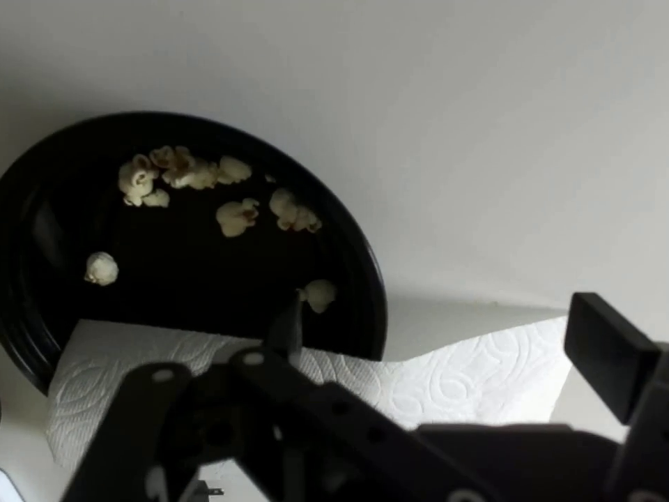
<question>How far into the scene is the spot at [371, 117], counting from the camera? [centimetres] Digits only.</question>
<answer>22.7</answer>
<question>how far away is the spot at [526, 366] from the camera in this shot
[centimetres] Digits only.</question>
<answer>26.9</answer>
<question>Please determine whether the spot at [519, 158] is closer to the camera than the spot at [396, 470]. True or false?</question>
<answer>False</answer>
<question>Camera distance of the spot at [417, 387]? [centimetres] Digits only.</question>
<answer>24.4</answer>
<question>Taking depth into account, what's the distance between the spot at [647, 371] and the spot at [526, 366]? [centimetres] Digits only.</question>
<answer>15.3</answer>
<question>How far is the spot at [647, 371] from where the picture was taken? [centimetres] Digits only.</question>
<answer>12.2</answer>
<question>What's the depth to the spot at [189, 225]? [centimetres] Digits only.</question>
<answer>25.5</answer>
